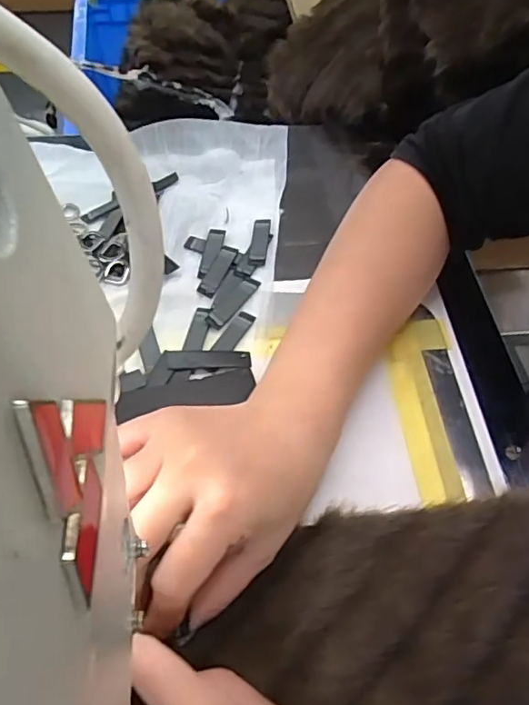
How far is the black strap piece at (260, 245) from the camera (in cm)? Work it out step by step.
Edge pixels: (266, 218), (254, 266)
Actual size ≈ 3.6 cm
Apparent size = √((266 − 254)² + (266 − 218)²) = 49 px
Focal length ≈ 560 px
Distance from the camera = focal length × actual size ÷ apparent size = 560 × 3.6 ÷ 49 = 41.1 cm
